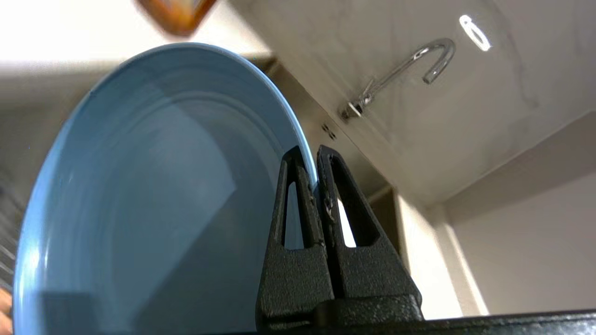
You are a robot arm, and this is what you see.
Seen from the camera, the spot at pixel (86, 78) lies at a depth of 31.1 cm.
